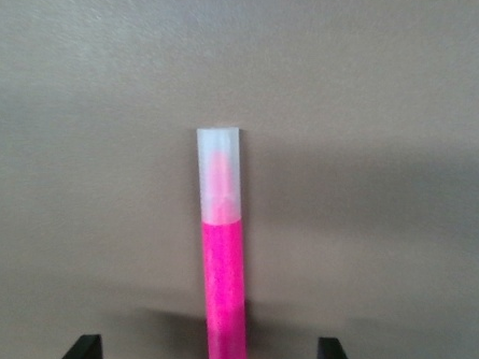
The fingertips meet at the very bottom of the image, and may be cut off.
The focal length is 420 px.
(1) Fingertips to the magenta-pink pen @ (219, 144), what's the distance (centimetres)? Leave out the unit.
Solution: 8
